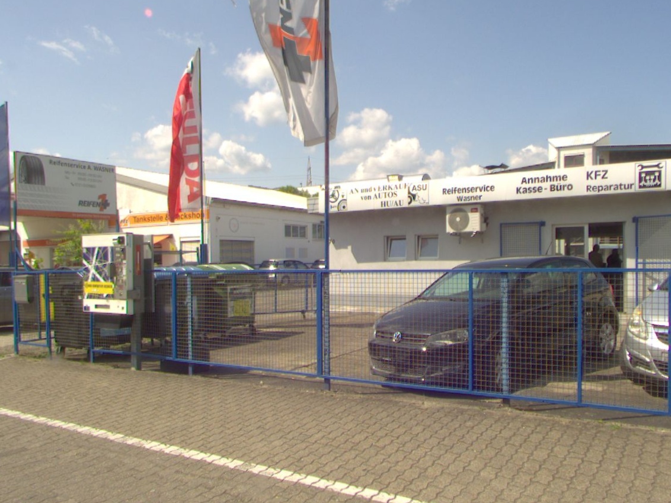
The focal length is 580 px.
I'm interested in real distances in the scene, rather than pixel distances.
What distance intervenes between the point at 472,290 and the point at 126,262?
15.0ft

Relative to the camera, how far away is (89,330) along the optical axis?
879 cm

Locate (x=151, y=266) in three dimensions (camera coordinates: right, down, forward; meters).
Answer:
(-2.49, 0.20, 7.94)

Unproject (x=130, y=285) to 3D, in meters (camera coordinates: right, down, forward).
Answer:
(-2.65, 0.43, 7.58)

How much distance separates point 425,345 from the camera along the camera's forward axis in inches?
242

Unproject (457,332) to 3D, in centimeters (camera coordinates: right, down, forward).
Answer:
(124, 79, 585)

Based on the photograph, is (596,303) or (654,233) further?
(654,233)

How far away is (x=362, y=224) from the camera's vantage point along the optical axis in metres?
16.9

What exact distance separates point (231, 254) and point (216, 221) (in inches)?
79.5

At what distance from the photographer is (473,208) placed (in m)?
14.5

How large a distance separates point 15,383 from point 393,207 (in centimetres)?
1038

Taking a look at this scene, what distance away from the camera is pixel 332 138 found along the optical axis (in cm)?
660

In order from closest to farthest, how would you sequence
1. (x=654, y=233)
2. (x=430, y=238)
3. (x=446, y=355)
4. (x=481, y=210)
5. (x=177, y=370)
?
(x=446, y=355) → (x=177, y=370) → (x=654, y=233) → (x=481, y=210) → (x=430, y=238)

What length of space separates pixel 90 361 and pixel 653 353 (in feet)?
25.6

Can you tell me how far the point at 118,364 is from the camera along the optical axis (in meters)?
8.70

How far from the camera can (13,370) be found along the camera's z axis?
7.96 meters

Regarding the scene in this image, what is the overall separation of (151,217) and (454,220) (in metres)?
22.3

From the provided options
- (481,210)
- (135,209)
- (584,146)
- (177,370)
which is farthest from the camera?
(584,146)

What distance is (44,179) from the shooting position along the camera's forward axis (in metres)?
9.97

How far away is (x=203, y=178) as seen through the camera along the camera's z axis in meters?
13.3

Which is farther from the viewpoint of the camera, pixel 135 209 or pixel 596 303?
pixel 135 209

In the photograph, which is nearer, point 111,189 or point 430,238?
point 111,189

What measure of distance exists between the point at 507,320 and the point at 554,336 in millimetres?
441
